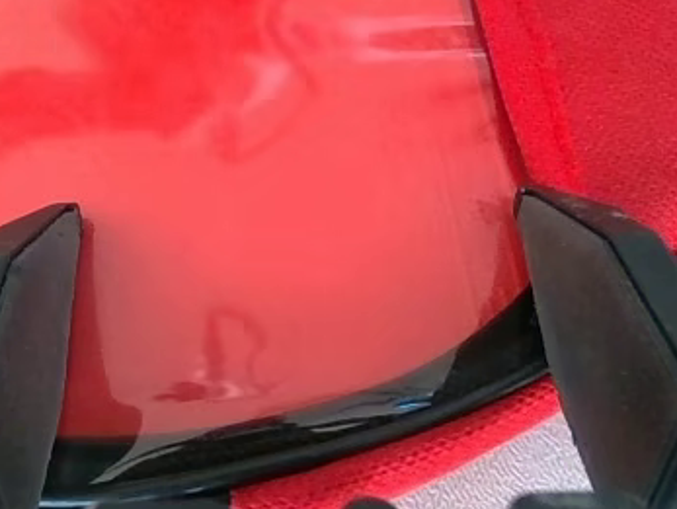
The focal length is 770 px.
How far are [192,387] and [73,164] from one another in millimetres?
47

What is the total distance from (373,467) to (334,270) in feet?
0.11

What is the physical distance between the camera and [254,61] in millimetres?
148

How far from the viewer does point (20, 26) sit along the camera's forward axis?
0.486 feet

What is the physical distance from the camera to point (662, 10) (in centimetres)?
15.8

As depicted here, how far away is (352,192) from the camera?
138 mm

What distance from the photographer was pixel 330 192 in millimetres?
138

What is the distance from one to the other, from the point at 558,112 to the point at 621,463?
7.3 centimetres

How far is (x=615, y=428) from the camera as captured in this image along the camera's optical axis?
9.6 centimetres

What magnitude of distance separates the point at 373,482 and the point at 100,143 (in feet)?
0.25

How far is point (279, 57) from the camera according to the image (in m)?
0.15

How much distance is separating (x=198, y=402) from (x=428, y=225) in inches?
1.95

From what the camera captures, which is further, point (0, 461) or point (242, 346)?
point (242, 346)

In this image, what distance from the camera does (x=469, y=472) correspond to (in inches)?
5.16

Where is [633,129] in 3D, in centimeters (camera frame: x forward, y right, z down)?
(14.7, 5.4, -2.3)

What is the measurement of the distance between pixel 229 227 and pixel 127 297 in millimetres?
21

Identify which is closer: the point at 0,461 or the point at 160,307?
the point at 0,461

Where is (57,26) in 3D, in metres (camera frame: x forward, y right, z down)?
(0.149, -0.057, -0.047)

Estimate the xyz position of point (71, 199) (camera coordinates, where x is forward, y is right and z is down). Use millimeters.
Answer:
(133, -48, -10)

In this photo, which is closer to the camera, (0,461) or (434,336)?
(0,461)

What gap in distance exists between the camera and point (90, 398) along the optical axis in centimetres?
12.0
